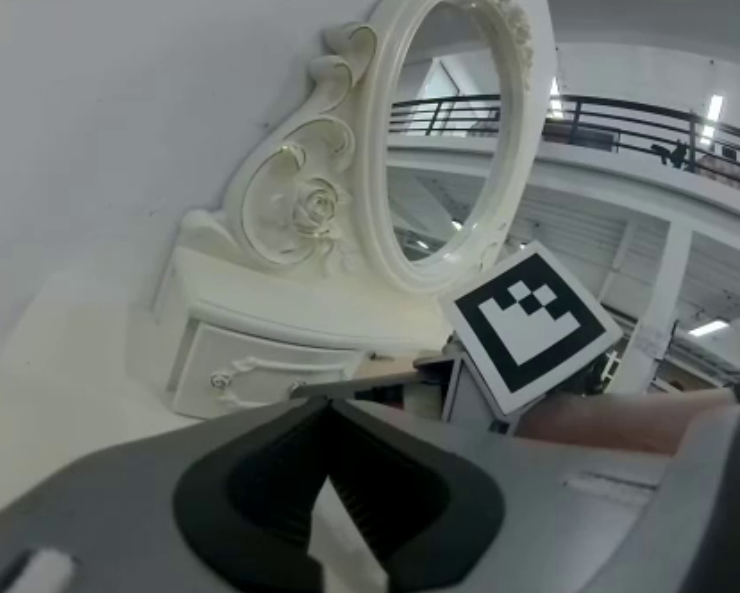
Prompt: How far is the spot located at (263, 363) from me, looking through this camera? In centimeters, please. Digits only.
Response: 19.6

Prompt: Calculate the distance from the spot located at (263, 363) to point (217, 56). In centimeters, please. Digits only.
Response: 31.0

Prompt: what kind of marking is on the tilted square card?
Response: it has a black and white blocky marker pattern, like a fiducial tag.

Prompt: Can you tell how much farther the camera is from point (553, 213) than from point (276, 104)? In centimeters, please. Digits only.
Response: 297.2

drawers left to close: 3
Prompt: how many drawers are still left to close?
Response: there are 3 drawers left to close.

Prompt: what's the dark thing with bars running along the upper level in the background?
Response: it's a railing.

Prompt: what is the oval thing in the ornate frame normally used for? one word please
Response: reflecting

Prompt: depth from camera for point (197, 116)
In centimeters, please. Digits only.
Response: 20.3

